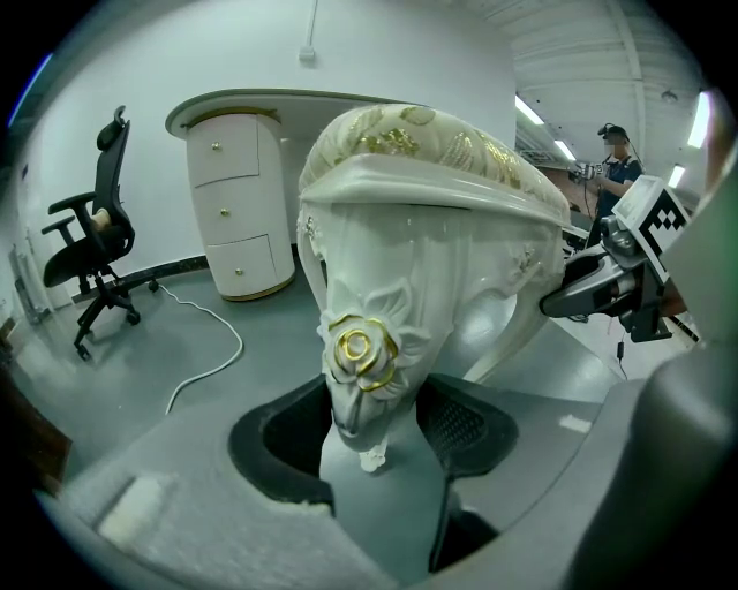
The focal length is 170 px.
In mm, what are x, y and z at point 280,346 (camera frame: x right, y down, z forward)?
(-270, 163, 477)

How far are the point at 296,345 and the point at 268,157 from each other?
67.7 cm

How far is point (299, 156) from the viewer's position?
32.91 inches

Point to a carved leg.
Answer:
(360, 370)

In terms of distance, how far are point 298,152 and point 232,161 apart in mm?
579

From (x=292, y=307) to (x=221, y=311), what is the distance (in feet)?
1.045

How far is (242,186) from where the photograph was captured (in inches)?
18.35

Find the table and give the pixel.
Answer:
(266, 107)

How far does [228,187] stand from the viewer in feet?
1.437

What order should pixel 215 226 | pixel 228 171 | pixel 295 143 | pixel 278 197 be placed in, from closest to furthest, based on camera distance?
pixel 228 171, pixel 215 226, pixel 278 197, pixel 295 143

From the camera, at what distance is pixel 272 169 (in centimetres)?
53.6

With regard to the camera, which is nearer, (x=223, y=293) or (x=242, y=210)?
(x=242, y=210)

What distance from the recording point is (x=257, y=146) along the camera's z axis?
0.437 m

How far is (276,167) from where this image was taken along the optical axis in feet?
1.813

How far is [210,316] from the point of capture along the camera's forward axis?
1.853ft

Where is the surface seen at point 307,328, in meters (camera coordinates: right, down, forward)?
(-0.208, 0.121, 0.546)

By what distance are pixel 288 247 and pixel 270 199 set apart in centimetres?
25.1

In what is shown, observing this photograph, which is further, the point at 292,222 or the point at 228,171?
the point at 292,222

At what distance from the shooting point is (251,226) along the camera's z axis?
1.817ft
